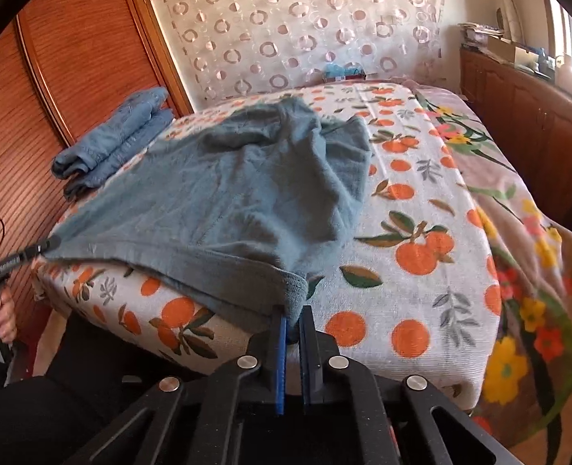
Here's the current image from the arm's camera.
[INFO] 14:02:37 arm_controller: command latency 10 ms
Q1. How much distance separates the camera from the patterned cloth @ (293,32)? Reply in plain English.
A1. The distance between the lens and the patterned cloth @ (293,32) is 1.555 m.

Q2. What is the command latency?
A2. 10 ms

Q3. does the spot at (102,183) sit further than 0.2 m away from the lens
(yes/no)
A3. Yes.

Q4. How far into the scene is the pants @ (232,200), counting from the camera? Reply in plain English.
A4. The range from the camera to the pants @ (232,200) is 0.204 m.

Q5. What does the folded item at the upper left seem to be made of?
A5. Blue fabric, probably denim

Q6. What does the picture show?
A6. A blue-grey garment spread on a surface with an orange fruit print, with a folded blue item behind it and black grippers at the edges.

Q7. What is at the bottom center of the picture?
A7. A black robot gripper

